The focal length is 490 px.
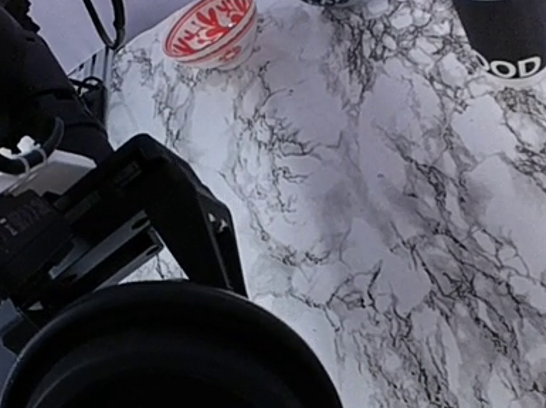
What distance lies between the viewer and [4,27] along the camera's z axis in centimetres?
17.2

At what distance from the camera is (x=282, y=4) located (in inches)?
21.71

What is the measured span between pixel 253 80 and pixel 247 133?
7.4 centimetres

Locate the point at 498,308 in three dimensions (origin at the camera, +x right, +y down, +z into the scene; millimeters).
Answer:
(137, 60, 269)

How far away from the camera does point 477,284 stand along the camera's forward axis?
284 millimetres

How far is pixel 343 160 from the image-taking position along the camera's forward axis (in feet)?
1.264

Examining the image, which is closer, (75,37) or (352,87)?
(352,87)

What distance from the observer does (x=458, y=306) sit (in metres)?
0.282

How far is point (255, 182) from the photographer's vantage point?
0.419 m

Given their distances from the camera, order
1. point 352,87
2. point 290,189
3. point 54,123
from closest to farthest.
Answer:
point 54,123, point 290,189, point 352,87

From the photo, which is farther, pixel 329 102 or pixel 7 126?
pixel 329 102

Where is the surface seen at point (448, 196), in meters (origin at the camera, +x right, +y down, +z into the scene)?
(0.122, -0.007, 0.325)

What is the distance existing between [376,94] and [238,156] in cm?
13.6

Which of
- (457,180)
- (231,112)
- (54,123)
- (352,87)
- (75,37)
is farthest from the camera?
(75,37)

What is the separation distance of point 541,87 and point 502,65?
0.130 ft

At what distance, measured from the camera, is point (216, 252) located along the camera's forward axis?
0.583 ft

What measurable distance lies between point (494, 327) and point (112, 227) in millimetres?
221

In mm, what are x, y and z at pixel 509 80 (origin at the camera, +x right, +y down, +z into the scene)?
(186, -98, 346)

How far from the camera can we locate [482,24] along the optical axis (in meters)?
0.298

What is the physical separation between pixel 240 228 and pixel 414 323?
16.7 centimetres

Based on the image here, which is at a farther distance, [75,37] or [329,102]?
[75,37]

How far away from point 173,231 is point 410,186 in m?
0.217

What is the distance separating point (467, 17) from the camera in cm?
30.4
